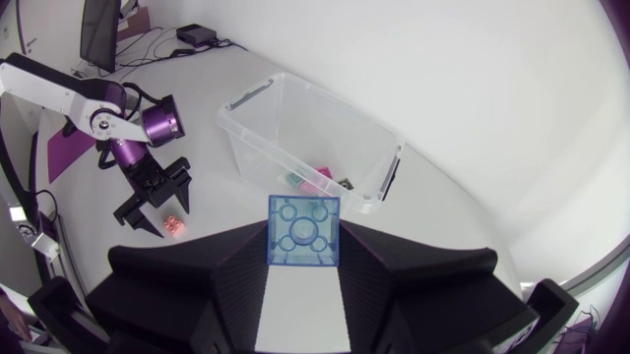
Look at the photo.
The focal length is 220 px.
Going by depth from the camera, is the orange brick at pixel (174,225) the nearer one relative to the blue brick at pixel (304,231)? True or false?
Answer: false
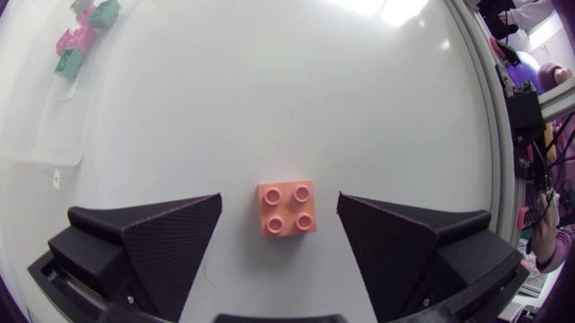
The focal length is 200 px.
Going by depth from the camera, is point (292,119) the nearer one relative to the orange brick at pixel (287,208)? True or false?
Answer: false
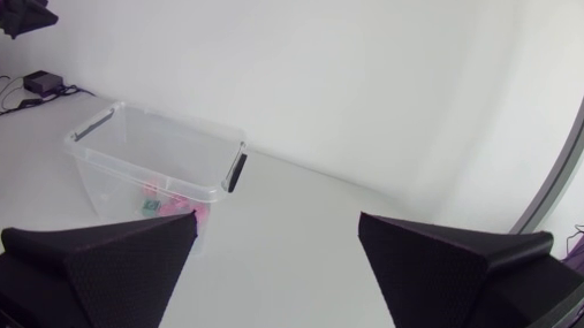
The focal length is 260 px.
Going by depth from the camera, is point (465,85) the nearer one relative to point (226,145)? True or false?
Answer: false
